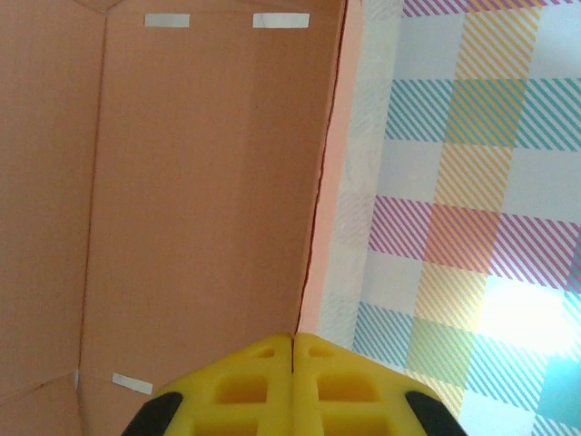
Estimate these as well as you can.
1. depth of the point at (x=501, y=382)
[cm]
approx. 49.5 cm
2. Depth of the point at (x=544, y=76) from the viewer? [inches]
approx. 17.6 in
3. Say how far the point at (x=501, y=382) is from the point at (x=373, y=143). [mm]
approx. 380 mm
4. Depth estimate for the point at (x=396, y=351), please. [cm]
approx. 56.0 cm
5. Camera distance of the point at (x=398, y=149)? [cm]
approx. 53.5 cm
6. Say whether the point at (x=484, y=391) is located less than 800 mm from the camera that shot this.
yes
